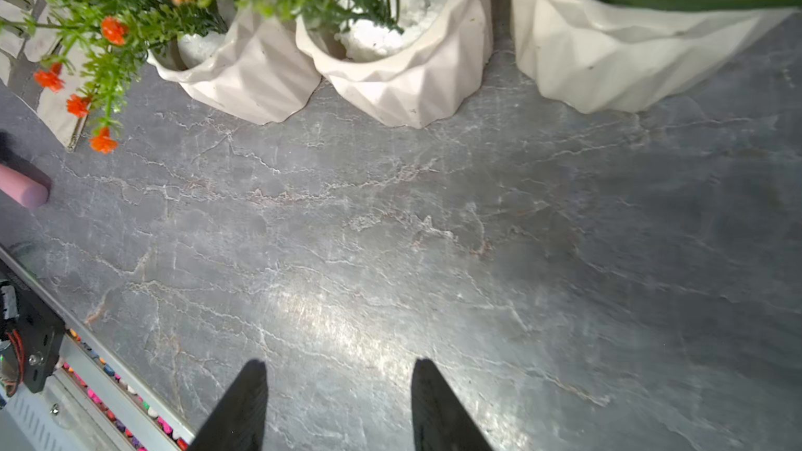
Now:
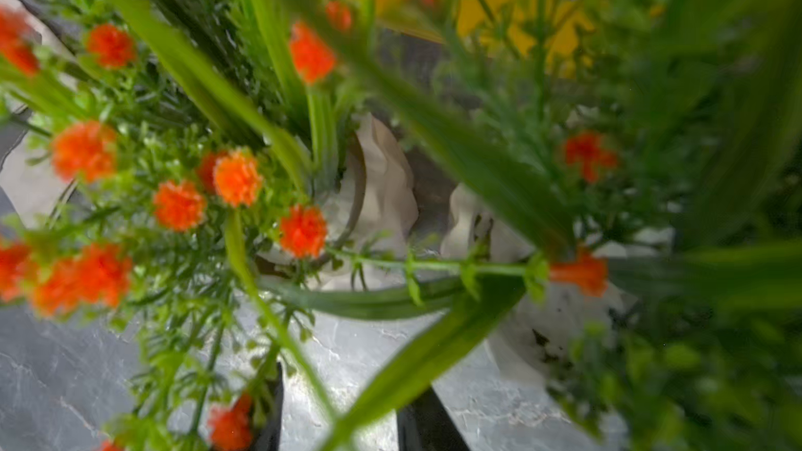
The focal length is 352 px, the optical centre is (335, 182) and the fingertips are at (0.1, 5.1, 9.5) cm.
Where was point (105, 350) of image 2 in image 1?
[122, 215]
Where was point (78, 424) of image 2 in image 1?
[109, 271]
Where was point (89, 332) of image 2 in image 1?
[111, 206]
